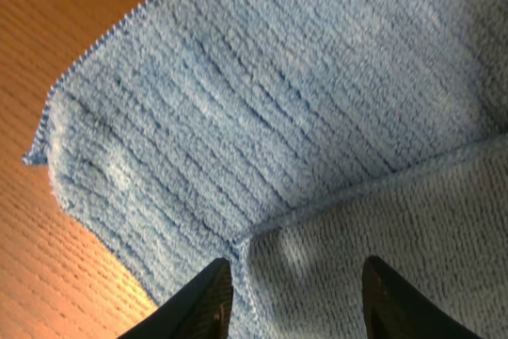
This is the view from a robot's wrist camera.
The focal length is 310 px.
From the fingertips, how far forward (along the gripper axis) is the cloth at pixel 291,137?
about 3.3 cm

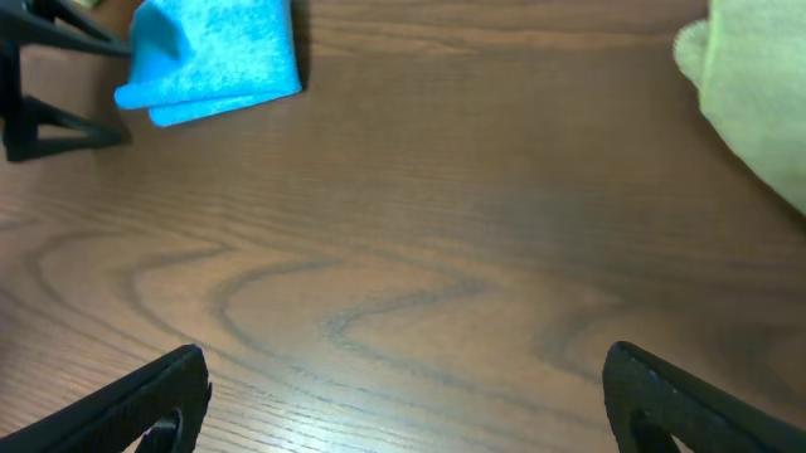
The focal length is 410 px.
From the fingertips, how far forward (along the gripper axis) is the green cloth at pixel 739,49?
about 19.4 cm

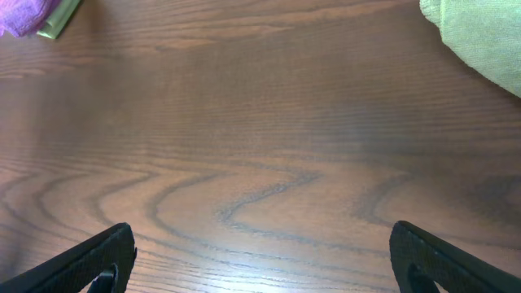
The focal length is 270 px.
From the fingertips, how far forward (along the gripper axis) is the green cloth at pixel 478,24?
about 18.1 cm

